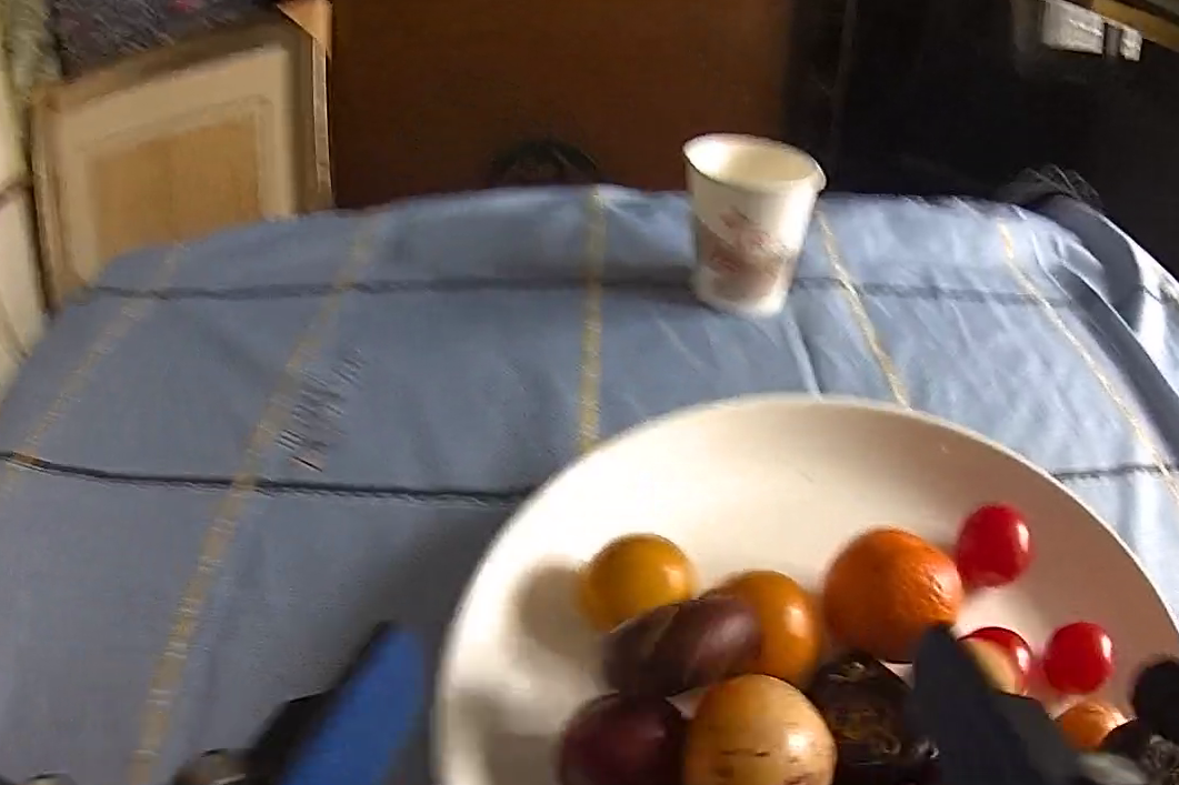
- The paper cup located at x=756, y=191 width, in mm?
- 63 mm
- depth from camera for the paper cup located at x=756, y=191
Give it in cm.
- 32.6 cm
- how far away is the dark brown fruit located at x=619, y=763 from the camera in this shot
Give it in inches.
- 6.3 in
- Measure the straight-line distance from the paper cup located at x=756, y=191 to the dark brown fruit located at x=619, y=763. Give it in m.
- 0.274 m
